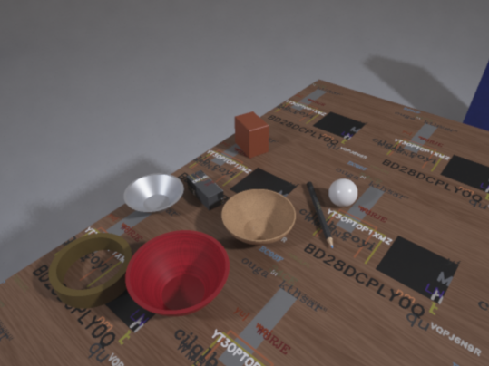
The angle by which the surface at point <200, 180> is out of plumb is 89 degrees.
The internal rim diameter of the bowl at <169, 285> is 10.0 cm.
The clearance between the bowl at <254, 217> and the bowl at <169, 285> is 3.5 cm.
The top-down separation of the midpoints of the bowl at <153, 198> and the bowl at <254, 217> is 15.3 cm.
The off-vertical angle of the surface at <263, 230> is 90 degrees.
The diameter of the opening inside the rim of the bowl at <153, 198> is 7.6 cm.
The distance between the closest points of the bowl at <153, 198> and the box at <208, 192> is 1.4 cm.
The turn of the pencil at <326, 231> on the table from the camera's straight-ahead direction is 5 degrees.
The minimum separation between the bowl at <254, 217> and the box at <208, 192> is 2.6 cm.
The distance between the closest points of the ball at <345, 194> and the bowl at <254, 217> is 6.6 cm.
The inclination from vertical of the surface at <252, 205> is 45 degrees.
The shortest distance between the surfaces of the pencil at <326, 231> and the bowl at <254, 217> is 4.4 cm.
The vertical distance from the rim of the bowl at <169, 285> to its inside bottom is 4.5 cm.
